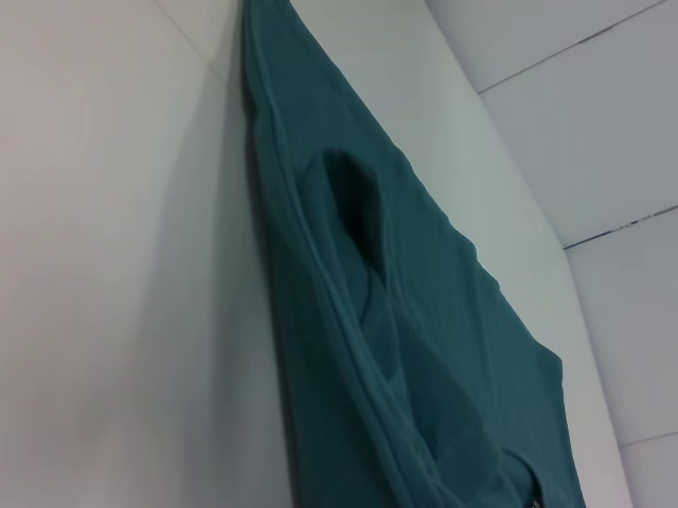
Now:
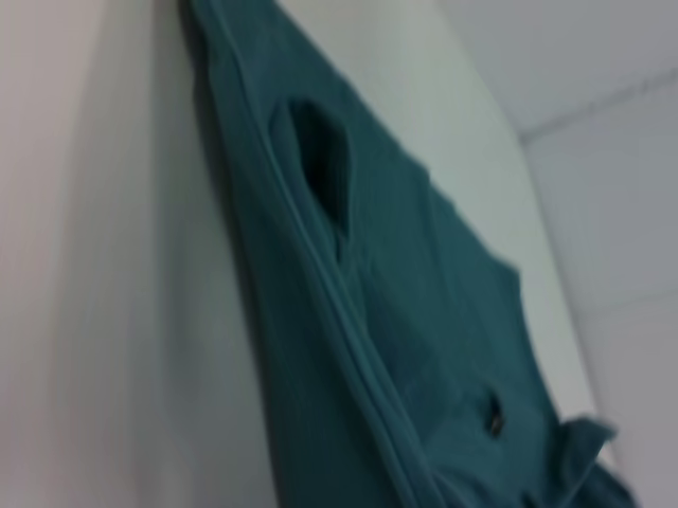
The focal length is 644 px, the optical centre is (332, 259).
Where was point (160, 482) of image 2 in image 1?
out of view
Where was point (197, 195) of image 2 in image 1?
[251, 303]
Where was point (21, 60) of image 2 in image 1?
[95, 165]
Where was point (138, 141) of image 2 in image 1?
[199, 247]
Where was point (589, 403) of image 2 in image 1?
out of view
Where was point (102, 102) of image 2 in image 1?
[168, 207]
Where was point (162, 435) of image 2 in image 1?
out of view
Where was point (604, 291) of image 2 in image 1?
[654, 420]
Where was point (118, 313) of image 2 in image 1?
[162, 430]
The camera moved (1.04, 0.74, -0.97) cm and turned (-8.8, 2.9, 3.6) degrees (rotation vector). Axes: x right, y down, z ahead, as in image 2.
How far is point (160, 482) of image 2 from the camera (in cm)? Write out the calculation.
In image 1: out of view, so can't triangulate
Depth ≈ 20.3 cm
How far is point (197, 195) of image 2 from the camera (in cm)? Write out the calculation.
In image 1: (251, 303)
Lens distortion: small
With the camera's turn undone = (251, 303) rotated by (8.8, -2.9, -3.6) degrees = (217, 210)
Parallax in x = 217 − 197 = 20 px
Pixels from centre = 217 − 332 = -115 px
Depth = (focal length × move right − pixels from centre × move ahead) ÷ parallax = (644 × 1.04 − (-115) × (-0.97)) ÷ 20 = (669.76 − 111.55) ÷ 20 = 558.21 ÷ 20 = 27.9 cm
